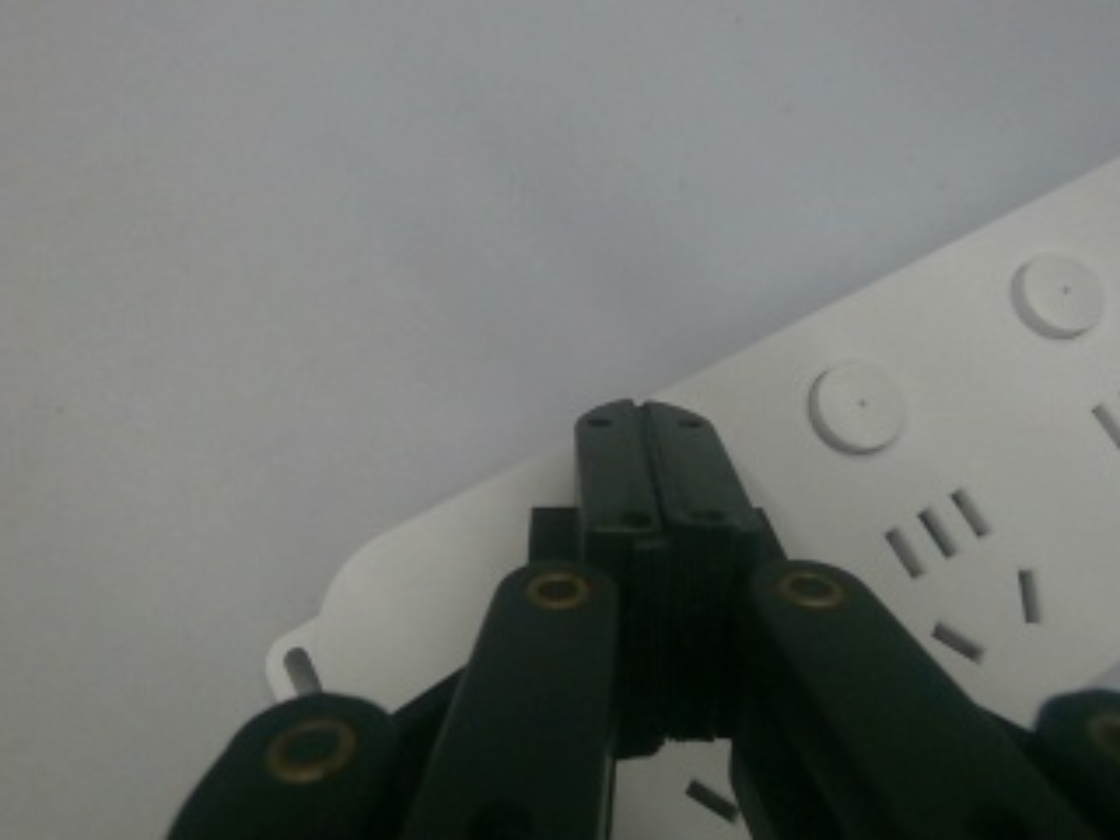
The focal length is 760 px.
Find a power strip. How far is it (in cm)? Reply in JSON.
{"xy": [1009, 432], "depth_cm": 11.7}
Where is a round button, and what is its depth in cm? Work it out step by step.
Location: (855, 393)
Edges: (837, 369), (878, 451)
Size in pixels = √((878 - 837)² + (451 - 369)²) = 92 px
Real size ≈ 1.4 cm
Depth = focal length × real size / size in pixels = 760 × 1.4 / 92 = 11.6 cm
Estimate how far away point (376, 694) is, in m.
0.09
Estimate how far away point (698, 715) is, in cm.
7.7
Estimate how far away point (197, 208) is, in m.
0.15
